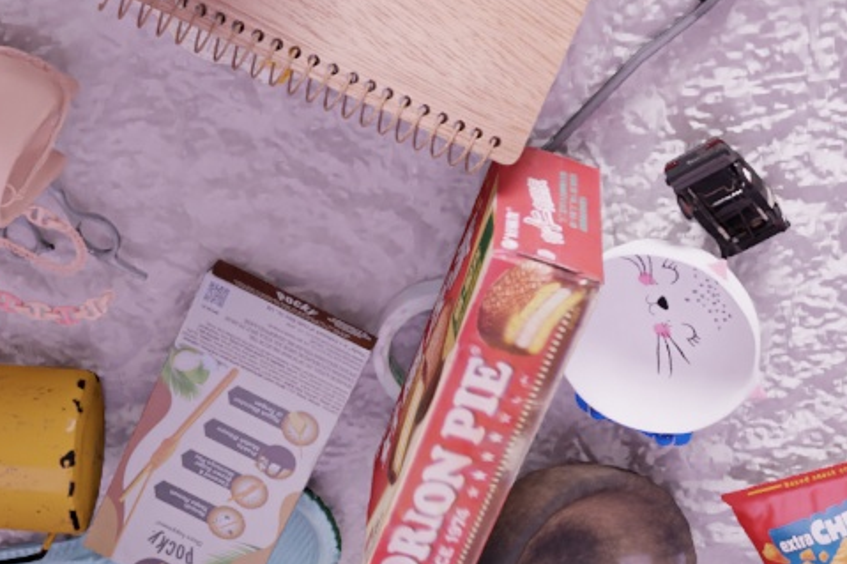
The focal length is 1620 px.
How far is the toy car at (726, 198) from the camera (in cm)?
85.3
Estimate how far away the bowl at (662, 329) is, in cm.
89.4
